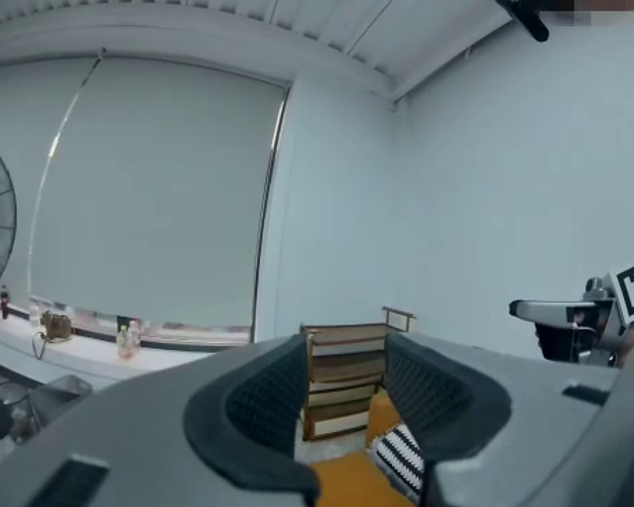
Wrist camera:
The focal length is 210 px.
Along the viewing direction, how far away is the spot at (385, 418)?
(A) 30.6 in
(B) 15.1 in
A

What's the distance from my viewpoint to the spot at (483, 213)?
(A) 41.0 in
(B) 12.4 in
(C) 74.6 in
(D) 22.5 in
A

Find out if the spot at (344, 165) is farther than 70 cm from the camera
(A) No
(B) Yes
B

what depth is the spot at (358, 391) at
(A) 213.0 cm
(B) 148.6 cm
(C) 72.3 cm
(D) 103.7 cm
B

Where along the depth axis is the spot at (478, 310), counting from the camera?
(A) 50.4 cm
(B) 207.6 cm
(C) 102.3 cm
C

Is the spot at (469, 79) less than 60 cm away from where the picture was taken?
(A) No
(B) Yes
A

